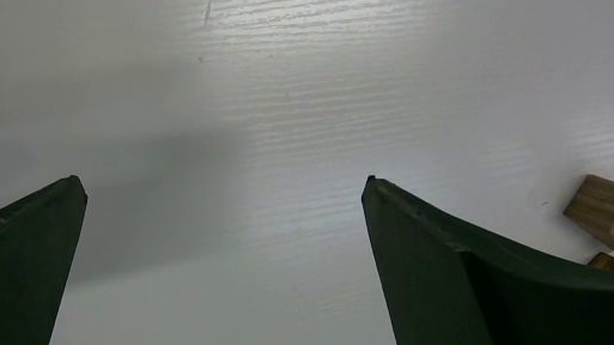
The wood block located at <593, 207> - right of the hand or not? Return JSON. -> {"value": true}
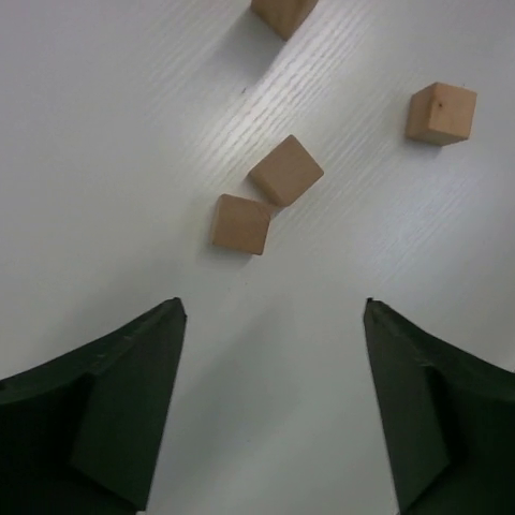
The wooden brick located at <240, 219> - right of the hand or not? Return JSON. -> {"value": false}
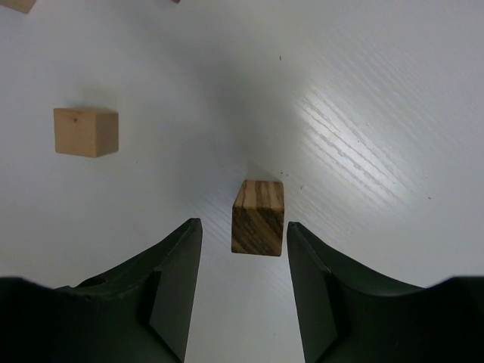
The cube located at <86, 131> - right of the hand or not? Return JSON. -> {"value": false}
